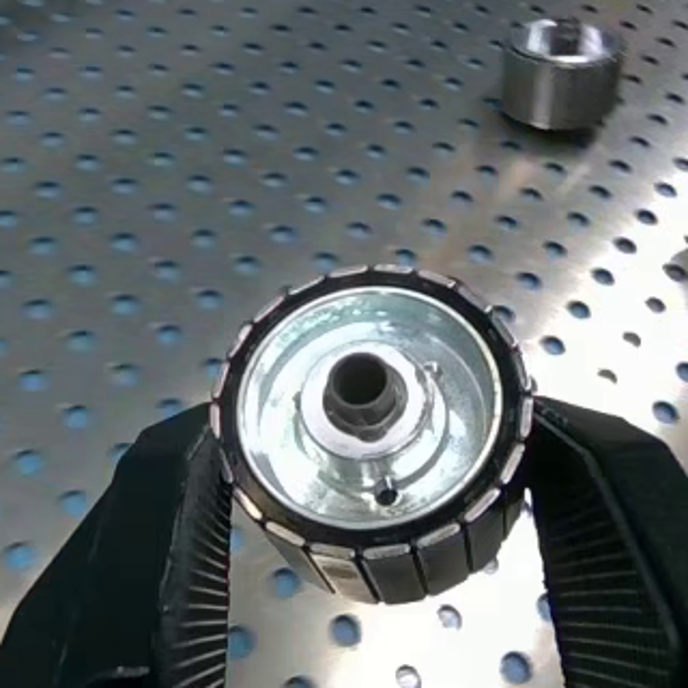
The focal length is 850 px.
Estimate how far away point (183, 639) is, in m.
0.072
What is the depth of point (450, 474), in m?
0.095
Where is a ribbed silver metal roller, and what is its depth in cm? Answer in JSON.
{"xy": [370, 403], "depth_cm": 9.5}
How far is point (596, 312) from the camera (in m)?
0.244
